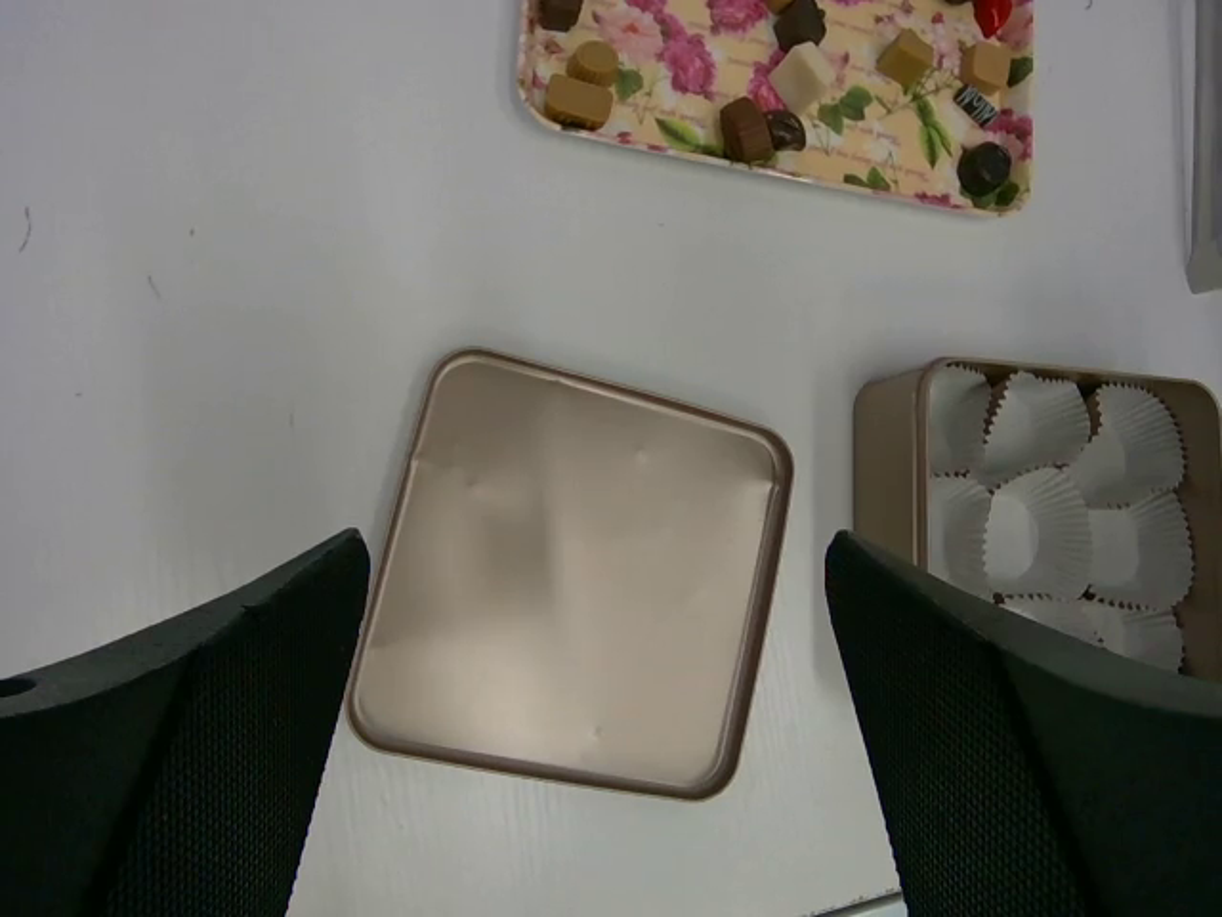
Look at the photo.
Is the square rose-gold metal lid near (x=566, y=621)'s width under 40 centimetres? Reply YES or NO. YES
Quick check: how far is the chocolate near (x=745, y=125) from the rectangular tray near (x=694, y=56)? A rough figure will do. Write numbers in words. Six centimetres
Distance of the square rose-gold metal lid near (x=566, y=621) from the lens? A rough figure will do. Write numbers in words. Thirty-six centimetres
